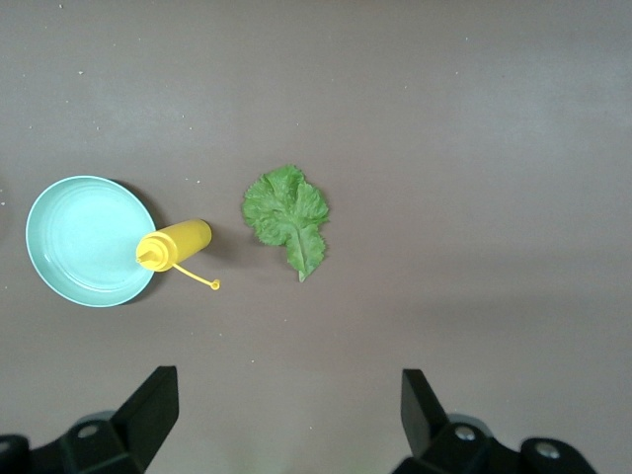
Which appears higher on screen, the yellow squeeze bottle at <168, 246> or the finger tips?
The yellow squeeze bottle at <168, 246>.
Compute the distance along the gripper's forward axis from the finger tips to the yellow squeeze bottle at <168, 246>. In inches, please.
10.9 inches.
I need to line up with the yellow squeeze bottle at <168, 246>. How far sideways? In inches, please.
Left 6.2 inches.
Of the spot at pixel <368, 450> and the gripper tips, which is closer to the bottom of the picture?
The spot at pixel <368, 450>.
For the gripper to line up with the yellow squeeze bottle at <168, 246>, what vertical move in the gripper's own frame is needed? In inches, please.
Up 0.7 inches.
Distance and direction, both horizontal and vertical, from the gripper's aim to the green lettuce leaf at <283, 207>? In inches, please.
Left 1.4 inches, then up 2.3 inches.
